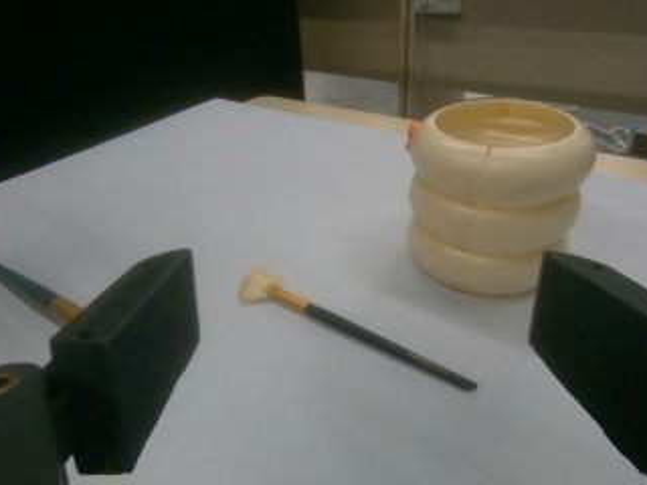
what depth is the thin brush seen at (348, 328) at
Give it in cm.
26.5
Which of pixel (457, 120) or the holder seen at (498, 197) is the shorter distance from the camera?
holder seen at (498, 197)
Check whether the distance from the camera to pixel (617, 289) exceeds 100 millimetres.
No.
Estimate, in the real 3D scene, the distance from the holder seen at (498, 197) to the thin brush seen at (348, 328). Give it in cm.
11.3
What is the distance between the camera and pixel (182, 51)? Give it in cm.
109.1
